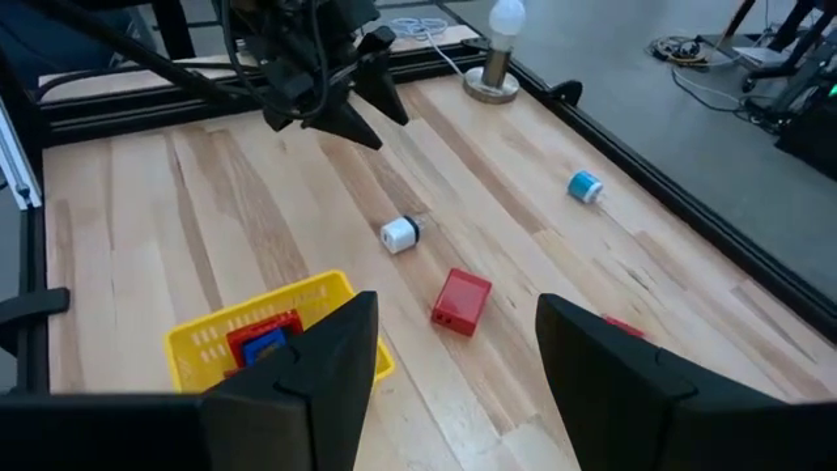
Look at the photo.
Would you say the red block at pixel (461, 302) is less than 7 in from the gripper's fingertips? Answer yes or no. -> no
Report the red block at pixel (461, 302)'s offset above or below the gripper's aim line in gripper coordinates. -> down by 5.9 in
